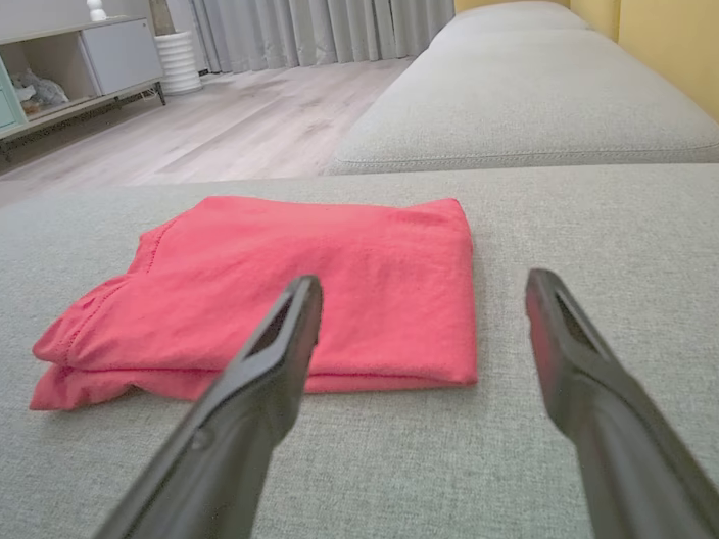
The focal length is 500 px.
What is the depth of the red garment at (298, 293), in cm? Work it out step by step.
True size: about 20.7 cm
Endpoints: (71, 307), (471, 283)
Size in the image = sqrt((471 - 71)^2 + (307 - 283)^2) = 401 px
Distance = focal length * true size / size in the image = 500 * 20.7 / 401 = 25.8 cm
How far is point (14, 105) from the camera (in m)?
2.02
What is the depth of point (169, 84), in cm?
314.6
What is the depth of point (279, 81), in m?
3.28
